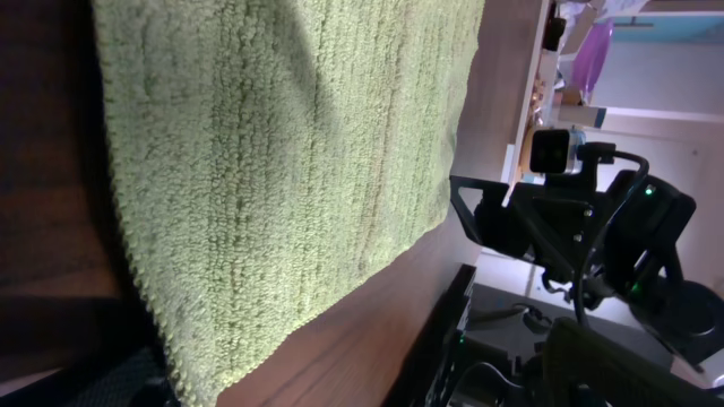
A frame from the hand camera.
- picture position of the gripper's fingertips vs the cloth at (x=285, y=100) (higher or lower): lower
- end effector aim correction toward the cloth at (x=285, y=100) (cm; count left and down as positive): 2.4, -5.1
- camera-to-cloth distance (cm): 11.4
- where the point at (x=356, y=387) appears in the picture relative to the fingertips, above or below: below
